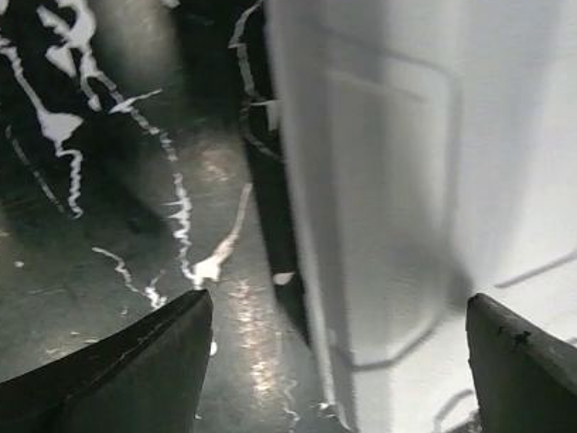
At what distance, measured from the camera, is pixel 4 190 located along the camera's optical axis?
13.5 cm

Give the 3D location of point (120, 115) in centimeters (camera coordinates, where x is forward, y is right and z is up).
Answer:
(13.6, -3.9, 2.4)

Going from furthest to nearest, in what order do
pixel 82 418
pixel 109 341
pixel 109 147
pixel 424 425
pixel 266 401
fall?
pixel 266 401
pixel 424 425
pixel 109 147
pixel 109 341
pixel 82 418

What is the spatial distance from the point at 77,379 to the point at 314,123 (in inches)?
2.64

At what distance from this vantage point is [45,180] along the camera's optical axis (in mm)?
137

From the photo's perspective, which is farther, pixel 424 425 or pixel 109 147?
pixel 424 425

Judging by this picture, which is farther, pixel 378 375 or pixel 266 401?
pixel 266 401

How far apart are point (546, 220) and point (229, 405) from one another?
0.131 meters

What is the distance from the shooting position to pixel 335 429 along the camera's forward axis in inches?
9.61

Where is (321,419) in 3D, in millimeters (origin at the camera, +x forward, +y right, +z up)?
(235, 15, -88)

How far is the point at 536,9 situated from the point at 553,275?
0.084 m

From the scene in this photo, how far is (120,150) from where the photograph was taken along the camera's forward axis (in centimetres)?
14.0

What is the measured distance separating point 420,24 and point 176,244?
0.093 m

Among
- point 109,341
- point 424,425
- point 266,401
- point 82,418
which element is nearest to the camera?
point 82,418

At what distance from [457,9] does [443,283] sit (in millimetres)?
69

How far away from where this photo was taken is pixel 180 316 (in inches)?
4.89

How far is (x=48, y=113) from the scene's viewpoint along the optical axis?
0.130 metres

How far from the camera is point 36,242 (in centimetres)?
14.5

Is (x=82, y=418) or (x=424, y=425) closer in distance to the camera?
(x=82, y=418)

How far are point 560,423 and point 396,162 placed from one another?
0.192ft

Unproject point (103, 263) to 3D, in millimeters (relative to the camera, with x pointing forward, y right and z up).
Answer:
(155, -50, -13)

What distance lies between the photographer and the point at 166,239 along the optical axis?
159mm

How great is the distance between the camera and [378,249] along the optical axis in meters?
0.128
